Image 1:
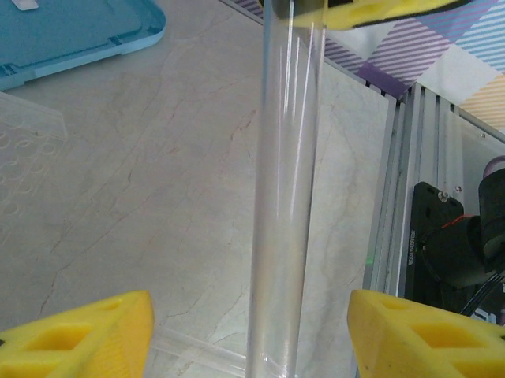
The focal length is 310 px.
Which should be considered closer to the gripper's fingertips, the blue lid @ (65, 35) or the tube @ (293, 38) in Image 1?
the tube

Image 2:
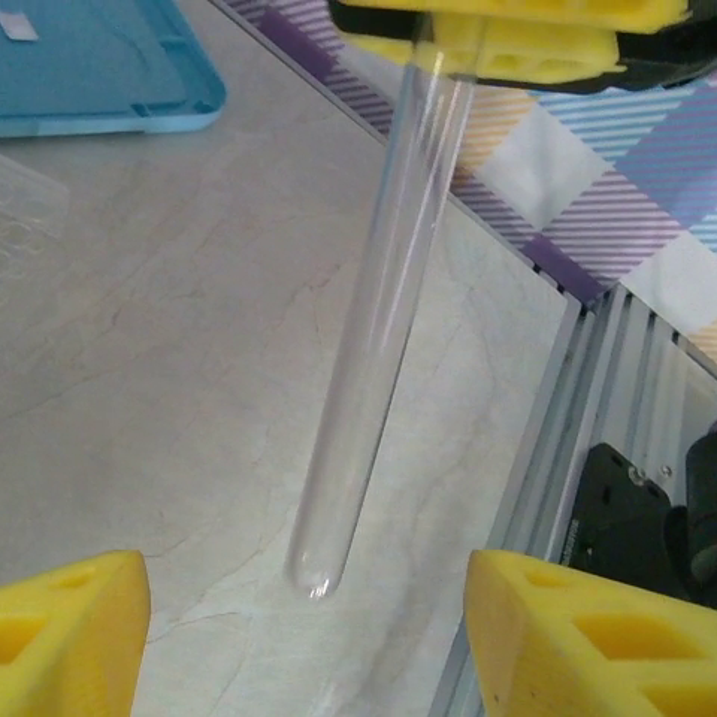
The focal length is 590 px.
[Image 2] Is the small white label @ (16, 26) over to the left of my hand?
yep

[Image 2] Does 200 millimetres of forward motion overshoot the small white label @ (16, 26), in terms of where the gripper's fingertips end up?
nope

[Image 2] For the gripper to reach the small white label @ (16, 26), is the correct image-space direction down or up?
up

